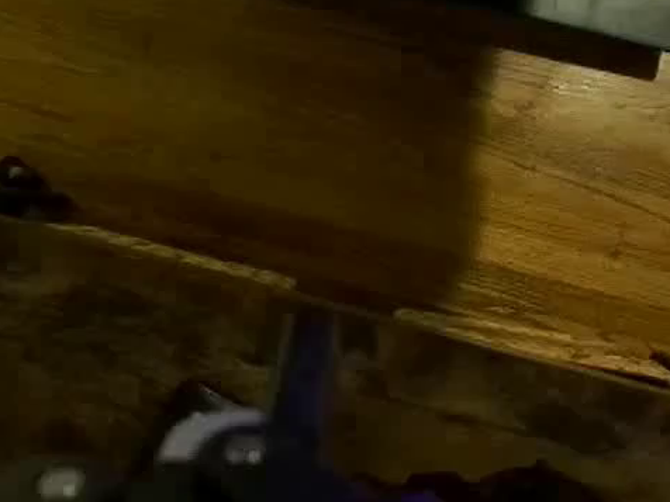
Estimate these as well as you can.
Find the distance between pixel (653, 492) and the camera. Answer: around 69.5 cm
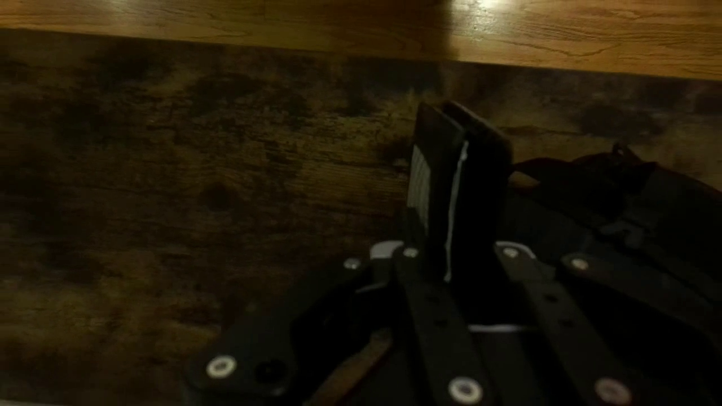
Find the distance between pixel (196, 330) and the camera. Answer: around 38.8 cm
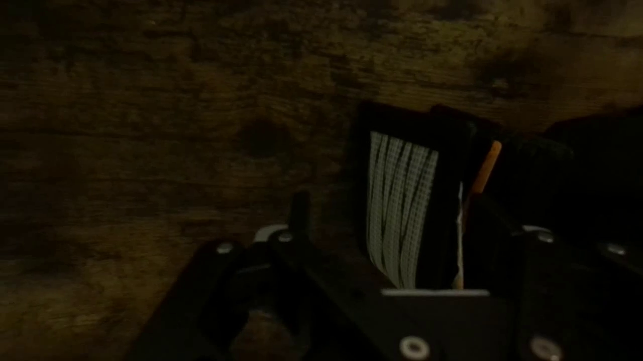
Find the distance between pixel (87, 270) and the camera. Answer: around 23.7 cm
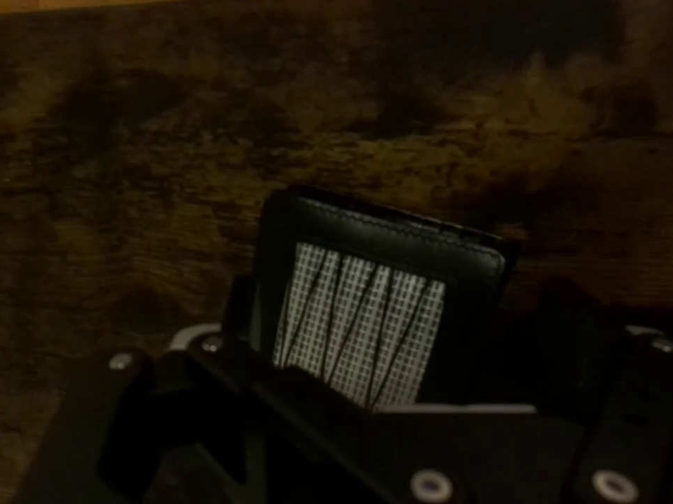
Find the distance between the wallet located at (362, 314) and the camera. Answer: around 19.5 cm
